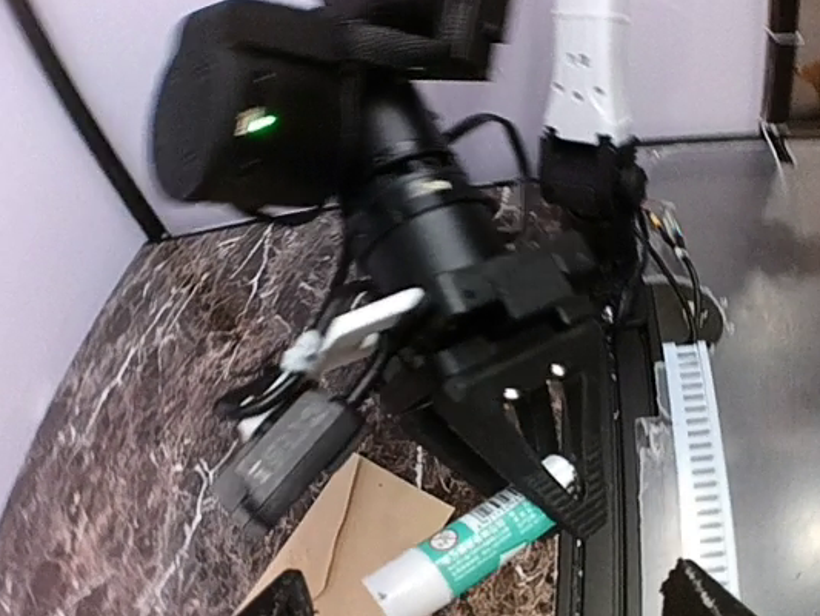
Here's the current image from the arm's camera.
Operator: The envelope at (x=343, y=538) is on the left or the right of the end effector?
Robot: left
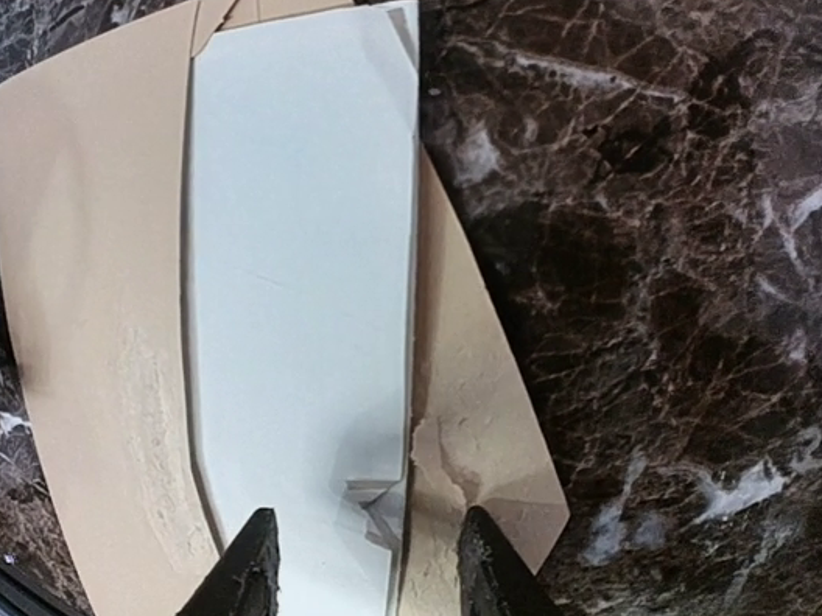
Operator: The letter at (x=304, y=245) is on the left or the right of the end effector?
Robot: left
